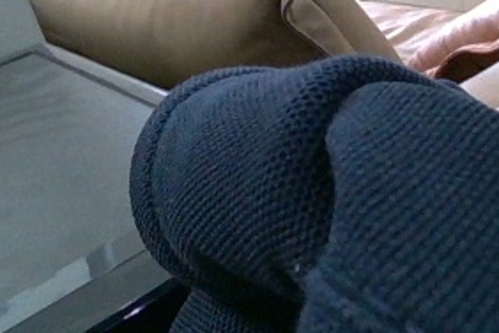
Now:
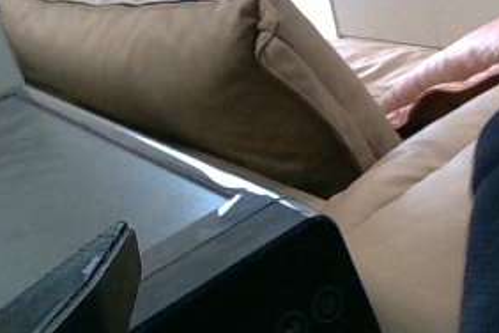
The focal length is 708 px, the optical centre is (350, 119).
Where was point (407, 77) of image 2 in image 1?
[433, 39]
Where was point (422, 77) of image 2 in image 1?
[448, 38]
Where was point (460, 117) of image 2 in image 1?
[490, 78]
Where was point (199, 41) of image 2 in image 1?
out of view
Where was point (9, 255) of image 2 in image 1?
[30, 212]
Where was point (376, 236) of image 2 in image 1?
hidden
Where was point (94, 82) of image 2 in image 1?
[116, 41]
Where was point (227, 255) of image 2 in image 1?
hidden
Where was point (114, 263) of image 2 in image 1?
on the gripper
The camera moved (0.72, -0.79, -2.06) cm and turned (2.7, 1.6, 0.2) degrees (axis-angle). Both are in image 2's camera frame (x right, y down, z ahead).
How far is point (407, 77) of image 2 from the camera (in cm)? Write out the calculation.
In image 1: (433, 39)
Lens distortion: small
Without the rotation = (433, 39) rotated by (-2.7, -1.6, -0.2) degrees = (412, 73)
Shift in x = 412 − 407 = 5 px, too small to triangulate
Depth by eye ≈ 122.0 cm
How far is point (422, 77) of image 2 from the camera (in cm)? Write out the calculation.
In image 1: (448, 38)
Lens distortion: small
Without the rotation = (448, 38) rotated by (-2.7, -1.6, -0.2) degrees = (427, 72)
Shift in x = 427 − 422 = 5 px, too small to triangulate
Depth by eye ≈ 115.9 cm
